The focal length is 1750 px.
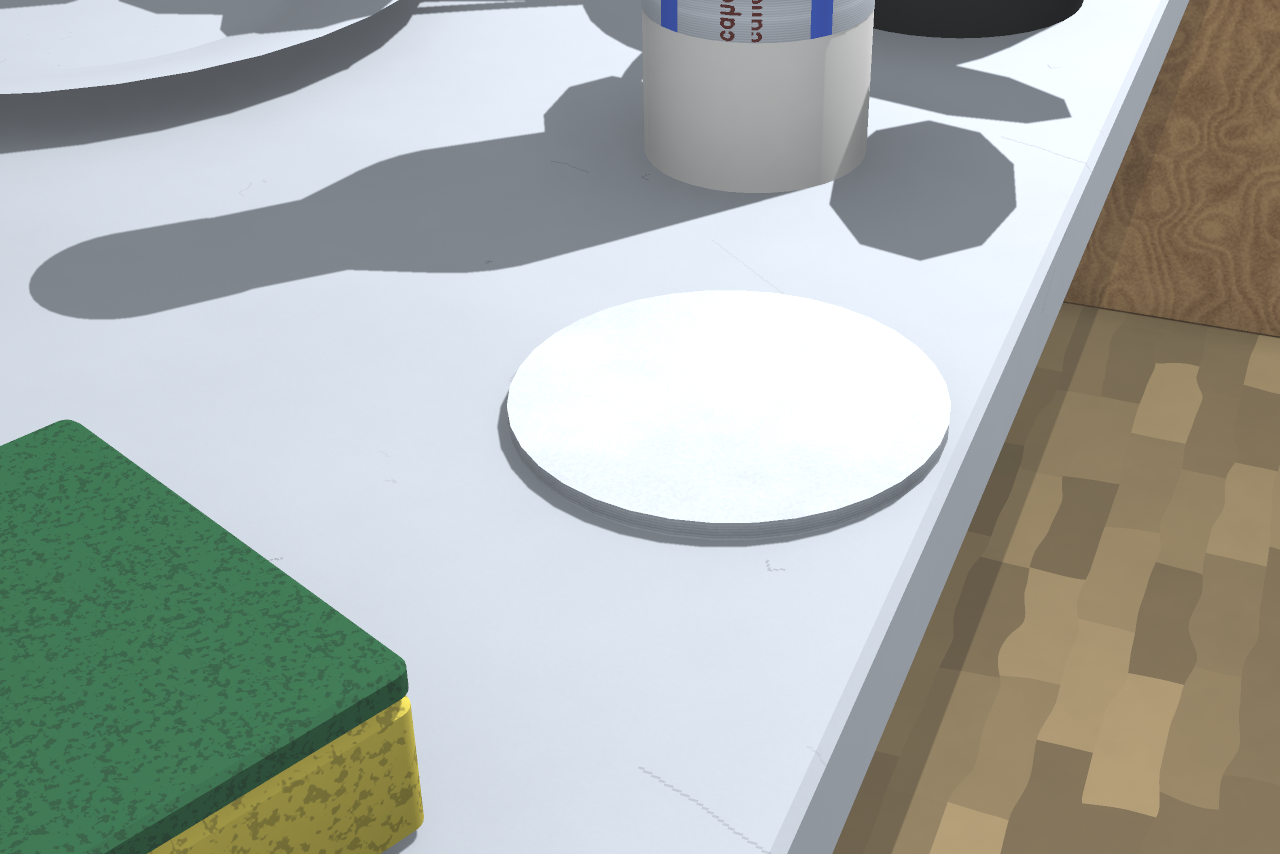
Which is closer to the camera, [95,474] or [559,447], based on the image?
[95,474]

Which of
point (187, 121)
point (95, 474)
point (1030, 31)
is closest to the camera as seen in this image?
point (95, 474)

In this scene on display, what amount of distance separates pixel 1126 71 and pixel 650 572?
277 mm

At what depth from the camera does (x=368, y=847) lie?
253mm

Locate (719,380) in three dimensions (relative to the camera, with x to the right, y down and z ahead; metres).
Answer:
(0.016, -0.010, 0.362)

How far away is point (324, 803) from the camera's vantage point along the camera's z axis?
0.242 m

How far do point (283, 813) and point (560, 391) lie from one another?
0.140 m

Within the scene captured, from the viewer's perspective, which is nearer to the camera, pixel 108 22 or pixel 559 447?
pixel 559 447

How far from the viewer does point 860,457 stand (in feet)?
1.106

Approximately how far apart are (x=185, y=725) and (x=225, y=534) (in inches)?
1.72

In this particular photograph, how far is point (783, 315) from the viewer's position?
0.385 m

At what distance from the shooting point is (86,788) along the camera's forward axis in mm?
225

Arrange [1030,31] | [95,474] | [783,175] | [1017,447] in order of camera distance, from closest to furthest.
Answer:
1. [95,474]
2. [783,175]
3. [1030,31]
4. [1017,447]

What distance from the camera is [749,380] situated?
14.25 inches

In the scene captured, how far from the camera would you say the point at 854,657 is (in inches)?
11.55

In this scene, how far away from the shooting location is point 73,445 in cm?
29.3

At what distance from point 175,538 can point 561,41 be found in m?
0.310

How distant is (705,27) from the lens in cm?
42.8

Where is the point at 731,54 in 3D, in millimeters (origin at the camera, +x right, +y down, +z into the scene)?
(22, -91, 429)

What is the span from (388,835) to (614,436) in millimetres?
112

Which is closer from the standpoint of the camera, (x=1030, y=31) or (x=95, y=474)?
(x=95, y=474)

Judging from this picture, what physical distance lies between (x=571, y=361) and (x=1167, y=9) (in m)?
0.303

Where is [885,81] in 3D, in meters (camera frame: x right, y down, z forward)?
(0.072, -0.101, 0.511)
